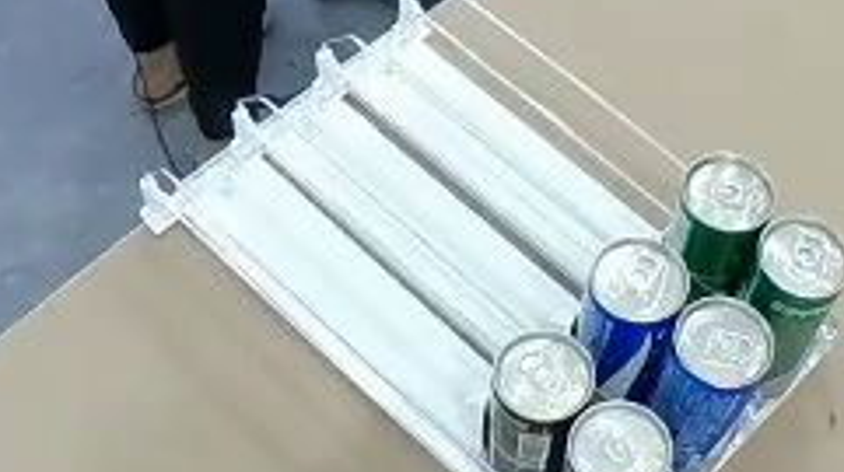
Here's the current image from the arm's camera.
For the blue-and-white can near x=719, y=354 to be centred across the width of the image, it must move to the left.
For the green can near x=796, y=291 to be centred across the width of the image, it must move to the left.
